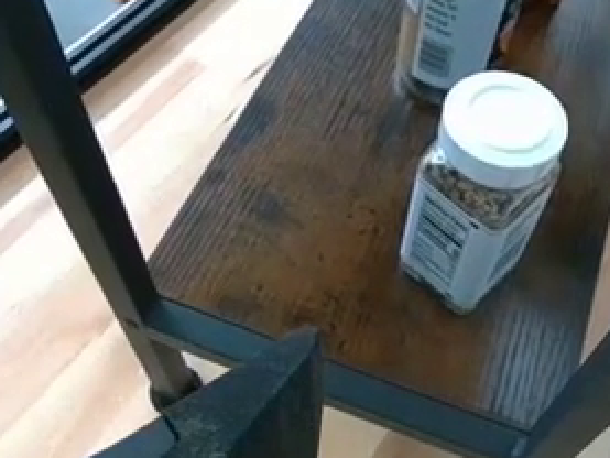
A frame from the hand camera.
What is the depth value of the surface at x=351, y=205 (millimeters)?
That's 353 mm.
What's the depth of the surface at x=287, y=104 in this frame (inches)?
15.4 in, roughly.
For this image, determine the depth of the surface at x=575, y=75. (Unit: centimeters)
The surface at x=575, y=75 sits about 40.5 cm away.
